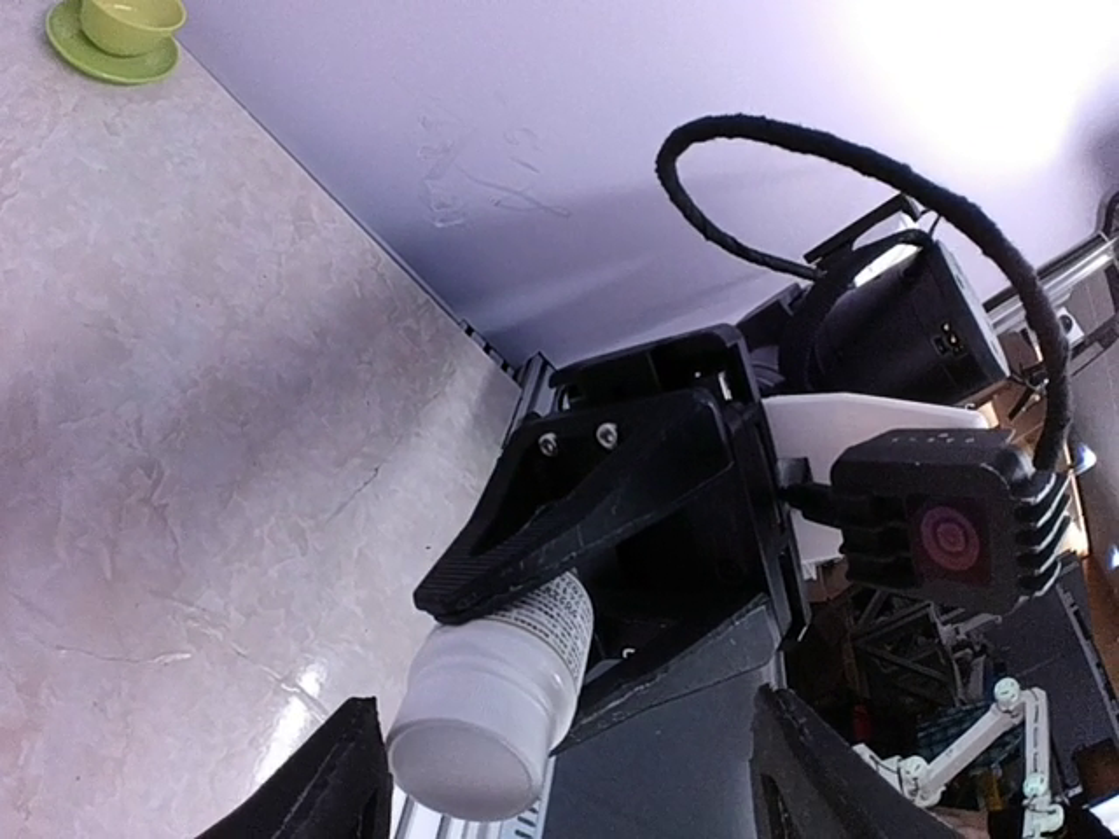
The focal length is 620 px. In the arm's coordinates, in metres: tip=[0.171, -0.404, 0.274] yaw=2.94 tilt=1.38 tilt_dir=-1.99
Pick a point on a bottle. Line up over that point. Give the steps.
Bottle: pixel (495, 682)
Where the gripper would land: (545, 733)
Gap right in the image: about -0.009 m
Gap up in the image: about 0.008 m
Image right, in the arm's axes = (cos(yaw), sin(yaw)) = (cos(2.94), sin(2.94)) = (-0.980, 0.200)
Image up, in the arm's axes = (-sin(yaw), cos(yaw)) = (-0.200, -0.980)
Move = gap right * image right + gap up * image up = -0.009 * (-0.980, 0.200) + 0.008 * (-0.200, -0.980) = (0.007, -0.010) m
New position = tip + move = (0.171, -0.404) + (0.007, -0.010) = (0.178, -0.414) m
Distance to move = sqrt(0.007^2 + (-0.010)^2) = 0.012 m
Lined up before moving (within 0.02 m)? 0.012 < 0.02, so yes
